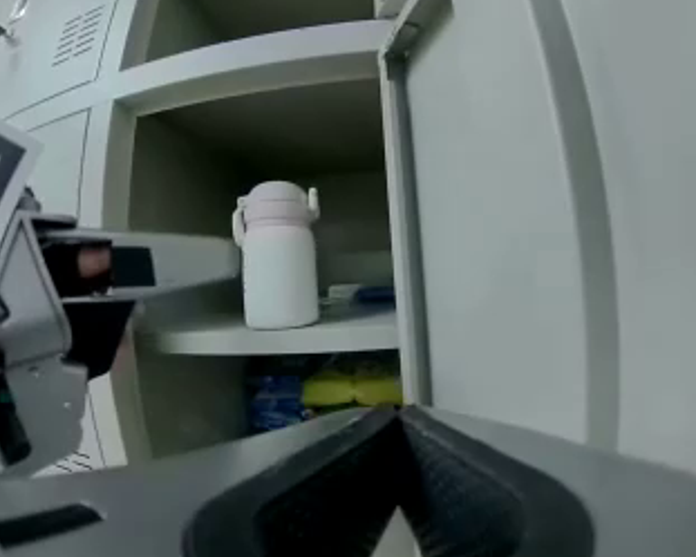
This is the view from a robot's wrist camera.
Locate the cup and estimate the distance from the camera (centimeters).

(276,256), 29.8 cm

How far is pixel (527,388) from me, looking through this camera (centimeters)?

~11.3 cm

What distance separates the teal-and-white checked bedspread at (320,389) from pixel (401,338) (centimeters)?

Not in frame

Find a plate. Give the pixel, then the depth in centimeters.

Not visible

